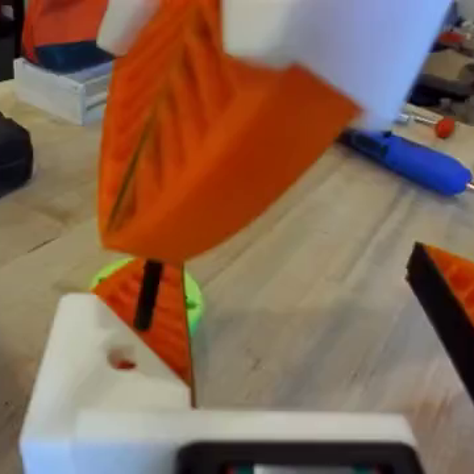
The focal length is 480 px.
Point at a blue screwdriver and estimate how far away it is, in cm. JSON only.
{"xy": [408, 158], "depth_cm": 61.3}
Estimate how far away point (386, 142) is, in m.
0.633
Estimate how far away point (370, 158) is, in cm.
66.6
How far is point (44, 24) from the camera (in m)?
0.563
